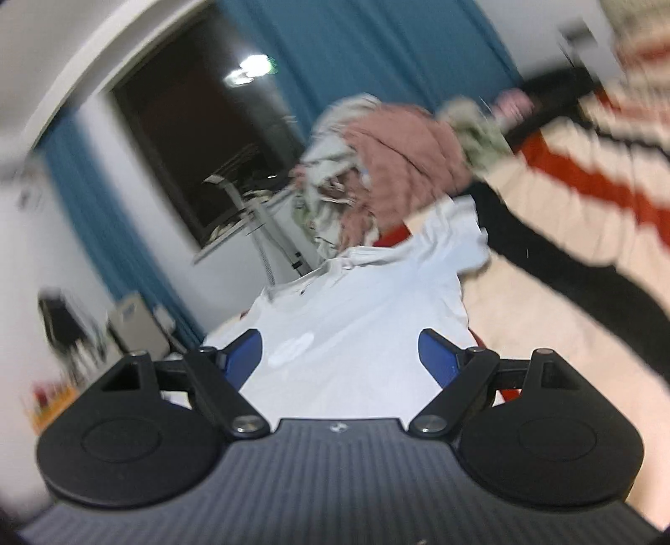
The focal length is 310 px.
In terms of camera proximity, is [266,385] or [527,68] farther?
[527,68]

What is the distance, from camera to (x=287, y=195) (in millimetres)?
1711

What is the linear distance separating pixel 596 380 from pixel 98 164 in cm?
249.7

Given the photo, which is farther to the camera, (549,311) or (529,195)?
(529,195)

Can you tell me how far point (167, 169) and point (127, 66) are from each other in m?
0.88

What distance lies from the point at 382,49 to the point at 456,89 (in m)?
0.50

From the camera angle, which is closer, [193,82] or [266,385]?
[266,385]

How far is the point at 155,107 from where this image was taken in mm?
1662

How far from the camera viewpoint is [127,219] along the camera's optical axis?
1.73 meters

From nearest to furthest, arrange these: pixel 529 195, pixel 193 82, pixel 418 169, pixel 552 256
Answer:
pixel 552 256 → pixel 529 195 → pixel 418 169 → pixel 193 82

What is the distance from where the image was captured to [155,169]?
177.1cm

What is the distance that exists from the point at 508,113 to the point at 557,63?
520 millimetres

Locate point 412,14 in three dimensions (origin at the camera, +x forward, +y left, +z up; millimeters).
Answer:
(1408, -433, 1479)

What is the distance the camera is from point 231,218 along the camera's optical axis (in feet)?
6.28

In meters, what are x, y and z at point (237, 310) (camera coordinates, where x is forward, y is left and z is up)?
(1.939, 0.673, -0.327)

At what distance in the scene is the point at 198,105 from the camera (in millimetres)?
1697

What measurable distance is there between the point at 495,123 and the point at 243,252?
1.55 meters

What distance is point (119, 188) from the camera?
5.578 ft

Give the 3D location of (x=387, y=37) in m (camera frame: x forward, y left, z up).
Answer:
(1.452, -0.272, 1.278)

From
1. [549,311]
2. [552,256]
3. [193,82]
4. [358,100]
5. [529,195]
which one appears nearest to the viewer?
[549,311]

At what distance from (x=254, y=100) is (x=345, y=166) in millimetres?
951

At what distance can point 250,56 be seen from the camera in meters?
1.62

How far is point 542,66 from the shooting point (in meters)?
1.27
